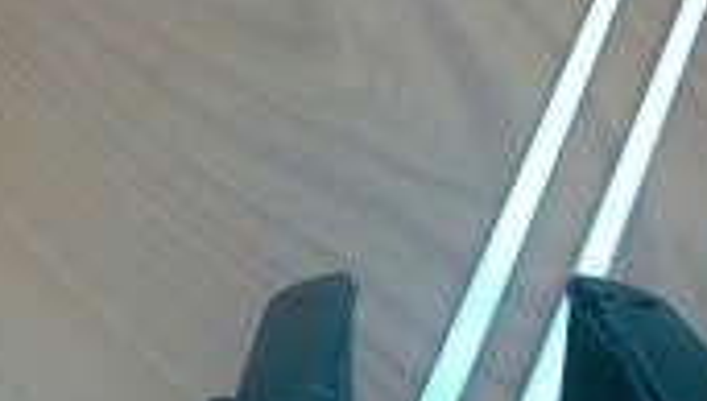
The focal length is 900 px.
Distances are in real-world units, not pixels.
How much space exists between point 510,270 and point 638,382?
105 mm

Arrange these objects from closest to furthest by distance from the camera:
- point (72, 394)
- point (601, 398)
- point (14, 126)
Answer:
point (601, 398) → point (72, 394) → point (14, 126)

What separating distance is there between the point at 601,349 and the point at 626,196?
0.111 metres

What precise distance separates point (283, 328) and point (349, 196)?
10.0 centimetres

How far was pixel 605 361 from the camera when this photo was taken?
8.7 centimetres

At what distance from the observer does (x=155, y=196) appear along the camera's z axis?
192 mm

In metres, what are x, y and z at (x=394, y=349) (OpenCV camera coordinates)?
(0.008, 0.030, 0.177)

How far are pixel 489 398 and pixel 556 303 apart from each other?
25 millimetres

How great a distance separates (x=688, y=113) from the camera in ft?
0.672

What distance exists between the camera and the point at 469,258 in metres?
0.186

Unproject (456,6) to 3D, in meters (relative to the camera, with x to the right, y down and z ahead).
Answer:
(0.024, -0.045, 0.217)

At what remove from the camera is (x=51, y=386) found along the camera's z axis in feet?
0.567

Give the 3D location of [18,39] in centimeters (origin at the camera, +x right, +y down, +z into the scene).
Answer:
(-7.5, -3.6, 21.1)

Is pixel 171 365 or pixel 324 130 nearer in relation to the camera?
pixel 171 365

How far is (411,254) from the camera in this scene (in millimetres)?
187

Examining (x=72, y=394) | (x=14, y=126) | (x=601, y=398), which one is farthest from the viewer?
(x=14, y=126)

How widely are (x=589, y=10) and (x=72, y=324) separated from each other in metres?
0.137

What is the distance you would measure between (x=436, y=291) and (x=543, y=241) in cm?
2.6

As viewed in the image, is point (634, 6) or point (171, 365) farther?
point (634, 6)

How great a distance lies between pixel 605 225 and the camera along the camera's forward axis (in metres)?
0.190

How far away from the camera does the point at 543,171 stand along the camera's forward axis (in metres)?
0.196

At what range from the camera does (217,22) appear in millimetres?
214
